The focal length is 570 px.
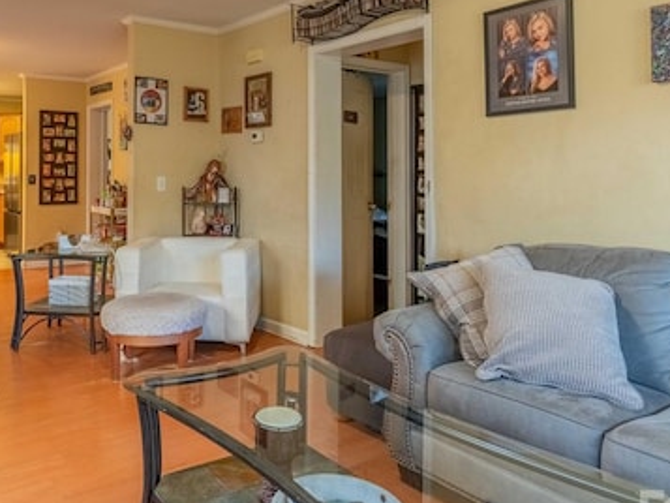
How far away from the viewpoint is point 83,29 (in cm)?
441

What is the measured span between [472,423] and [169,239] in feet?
8.88

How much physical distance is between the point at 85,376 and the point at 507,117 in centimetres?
270

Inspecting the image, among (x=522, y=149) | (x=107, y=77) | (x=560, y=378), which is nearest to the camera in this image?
(x=560, y=378)

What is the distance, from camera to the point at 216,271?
4107 mm

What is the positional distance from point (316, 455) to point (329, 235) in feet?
7.86

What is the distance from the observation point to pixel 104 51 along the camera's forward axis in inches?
209

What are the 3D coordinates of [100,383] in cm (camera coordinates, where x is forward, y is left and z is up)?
(311, 133, -75)

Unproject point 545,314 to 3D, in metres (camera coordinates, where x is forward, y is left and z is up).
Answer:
(2.11, -0.69, -0.20)

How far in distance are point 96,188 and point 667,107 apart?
6.31 metres

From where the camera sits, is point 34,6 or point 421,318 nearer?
point 421,318

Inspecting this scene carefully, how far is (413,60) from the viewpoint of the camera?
444 centimetres

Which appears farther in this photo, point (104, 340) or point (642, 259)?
point (104, 340)

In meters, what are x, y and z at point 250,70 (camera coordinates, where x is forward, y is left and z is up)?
(4.35, 0.67, 1.44)

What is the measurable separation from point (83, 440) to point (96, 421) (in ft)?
0.64

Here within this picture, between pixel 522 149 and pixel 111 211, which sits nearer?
pixel 522 149

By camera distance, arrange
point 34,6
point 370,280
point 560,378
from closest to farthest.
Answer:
point 560,378 → point 34,6 → point 370,280

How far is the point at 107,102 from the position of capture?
653 centimetres

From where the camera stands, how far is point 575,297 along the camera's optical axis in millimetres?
2117

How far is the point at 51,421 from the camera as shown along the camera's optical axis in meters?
2.61

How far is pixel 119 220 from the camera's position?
4875mm

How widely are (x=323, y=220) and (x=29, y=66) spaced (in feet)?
14.3

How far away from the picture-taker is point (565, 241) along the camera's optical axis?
282 cm
